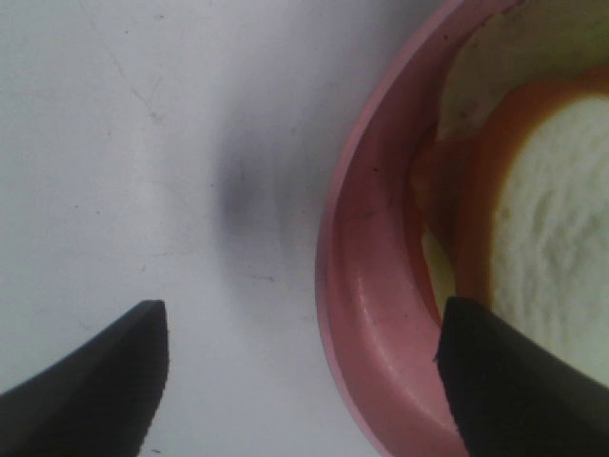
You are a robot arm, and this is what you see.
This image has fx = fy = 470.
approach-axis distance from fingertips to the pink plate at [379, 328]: 5 centimeters
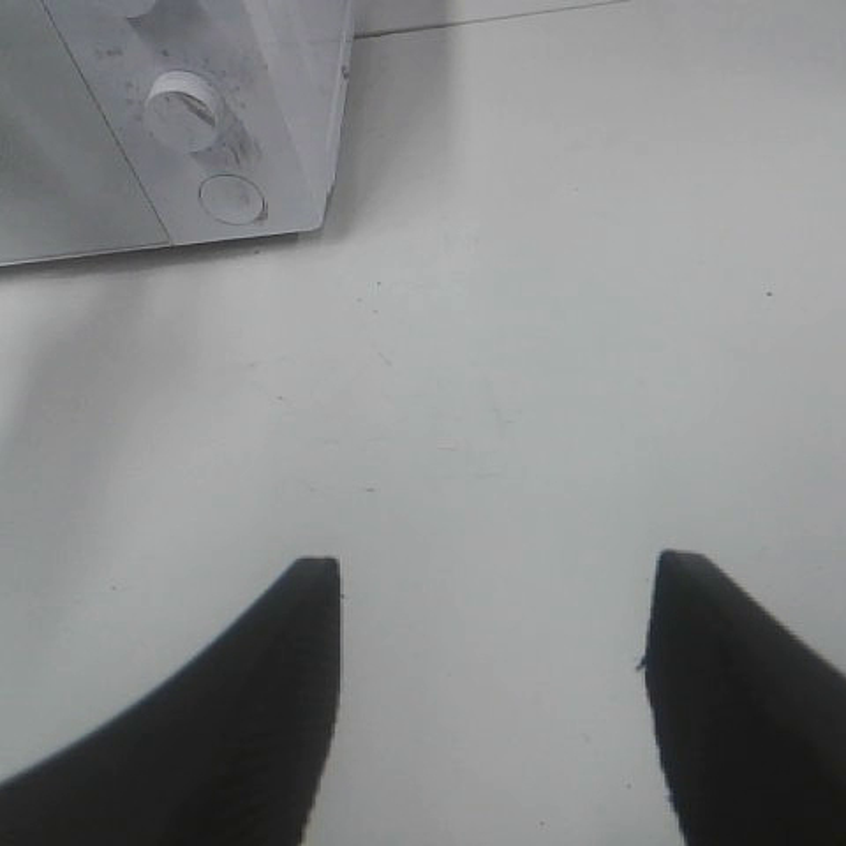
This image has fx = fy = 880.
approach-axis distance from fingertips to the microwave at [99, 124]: 39 centimeters
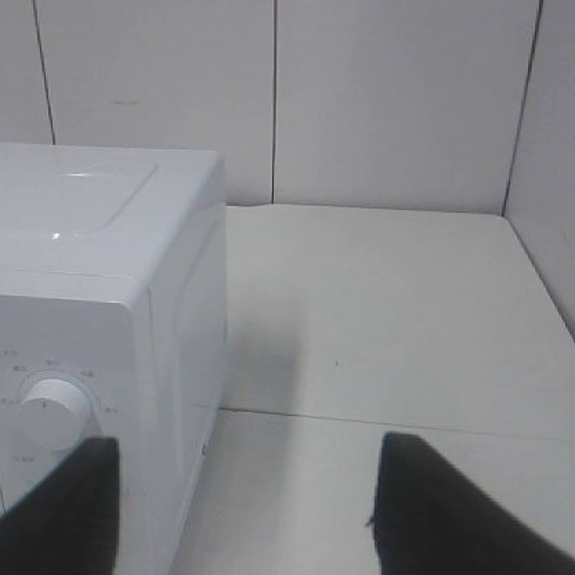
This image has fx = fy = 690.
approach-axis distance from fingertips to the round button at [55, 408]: 23 centimeters
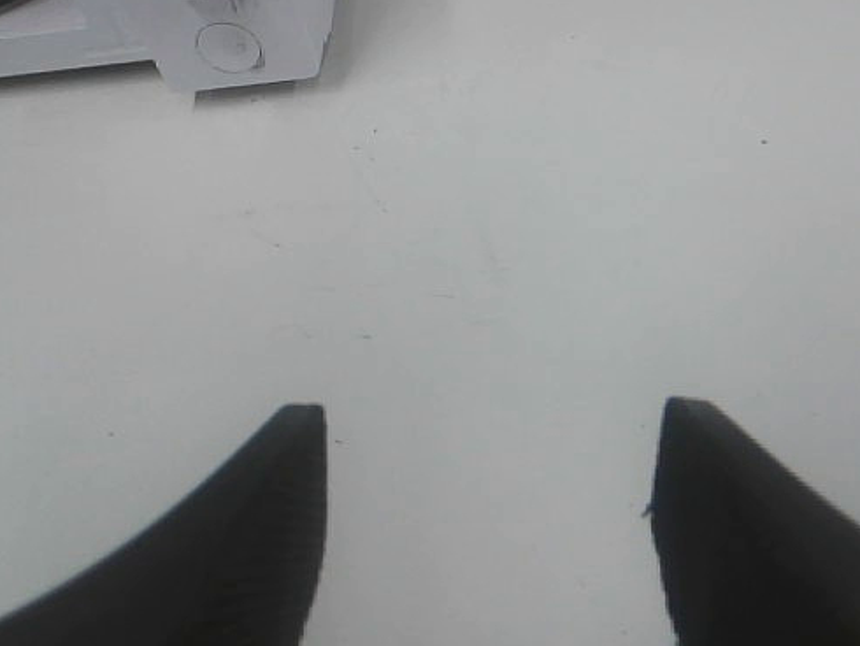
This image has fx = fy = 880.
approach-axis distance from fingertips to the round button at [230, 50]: 41 centimeters
